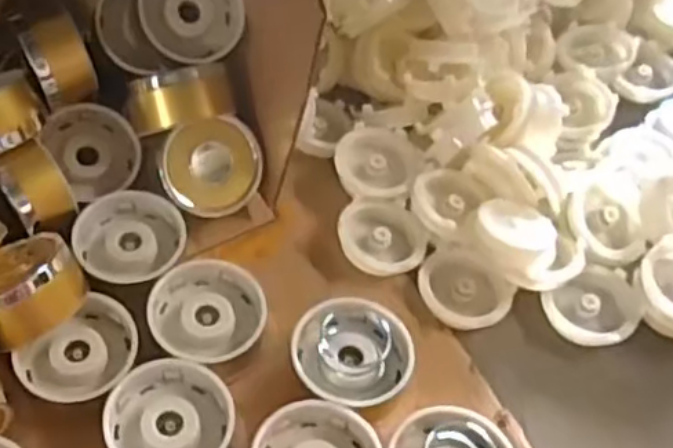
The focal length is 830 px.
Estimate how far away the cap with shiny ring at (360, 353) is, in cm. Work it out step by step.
Endpoints: (289, 353), (415, 353)
True size ≈ 7.2 cm
Size in pixels = 415 − 289 = 126 px
Depth = focal length × true size ÷ size in pixels = 830 × 7.2 ÷ 126 = 47.4 cm
